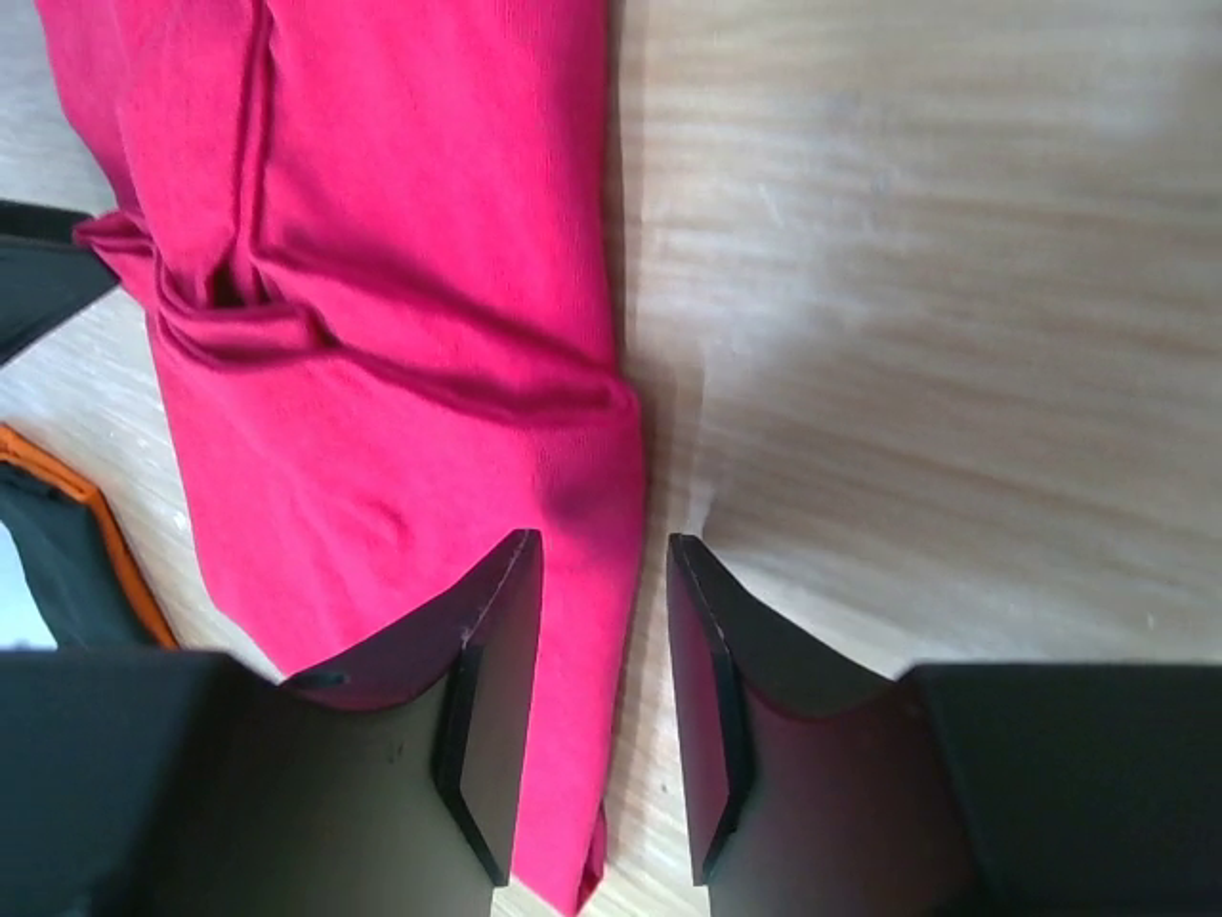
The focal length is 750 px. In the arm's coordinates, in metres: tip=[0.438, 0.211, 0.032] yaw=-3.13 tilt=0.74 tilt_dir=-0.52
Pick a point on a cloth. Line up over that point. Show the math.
Cloth: pixel (354, 234)
Where the gripper would land: (610, 539)
Offset right in the picture ≈ -0.066 m
Offset up in the picture ≈ 0.052 m
Picture right, in the arm's axes = (cos(yaw), sin(yaw)) = (cos(-3.13), sin(-3.13)) = (-1.000, -0.012)
Picture up, in the arm's axes = (-sin(yaw), cos(yaw)) = (0.012, -1.000)
Move = offset right × picture right + offset up × picture up = -0.066 × (-1.000, -0.012) + 0.052 × (0.012, -1.000) = (0.067, -0.051) m
Goal = tip + move = (0.438, 0.211) + (0.067, -0.051) = (0.505, 0.160) m
Length of the move = √(0.067² + (-0.051)²) = 0.084 m
Lined up before moving (within 0.02 m)? 0.084 ≥ 0.02, so no
